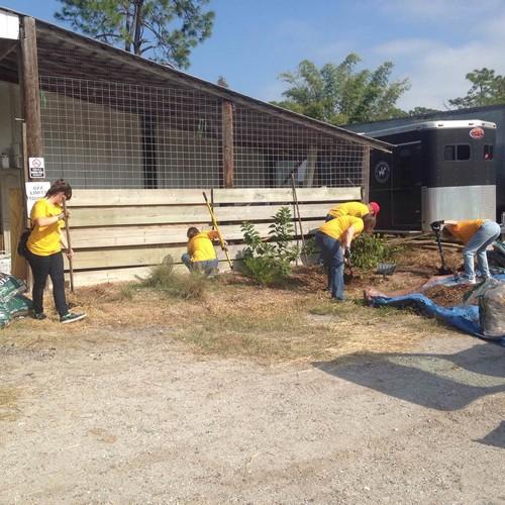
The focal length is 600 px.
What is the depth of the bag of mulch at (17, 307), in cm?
693.6
